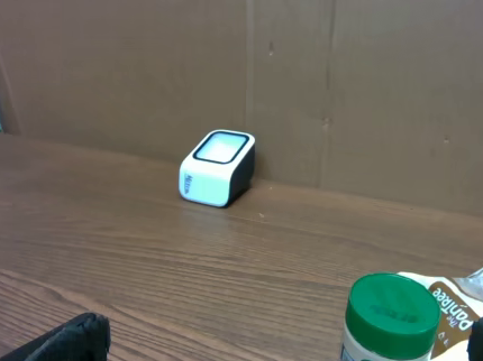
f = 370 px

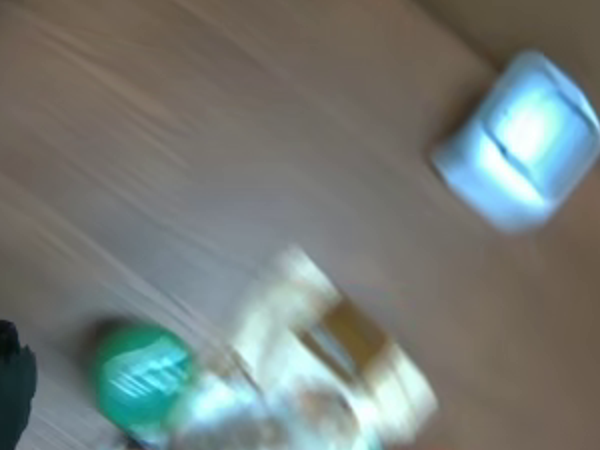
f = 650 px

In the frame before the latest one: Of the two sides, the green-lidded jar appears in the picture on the right.
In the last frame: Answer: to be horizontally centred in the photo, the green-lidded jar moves right.
